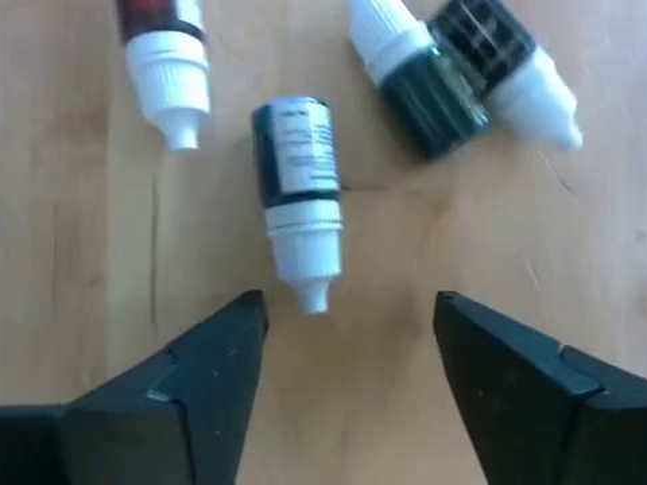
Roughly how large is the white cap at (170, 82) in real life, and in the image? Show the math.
Actual size ≈ 2.4 cm
Edges: (162, 31), (182, 148)
Size in the image = sqrt((182 - 162)^2 + (148 - 31)^2) = 119 px
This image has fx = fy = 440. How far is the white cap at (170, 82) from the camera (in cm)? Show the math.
Depth = focal length * actual size / size in the image = 440 * 2.4 / 119 = 8.9 cm
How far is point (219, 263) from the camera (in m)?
0.110
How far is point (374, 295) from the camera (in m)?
0.113
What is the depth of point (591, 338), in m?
0.118
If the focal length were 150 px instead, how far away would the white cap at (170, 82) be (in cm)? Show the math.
Depth = focal length * actual size / size in the image = 150 * 2.4 / 119 = 3.0 cm
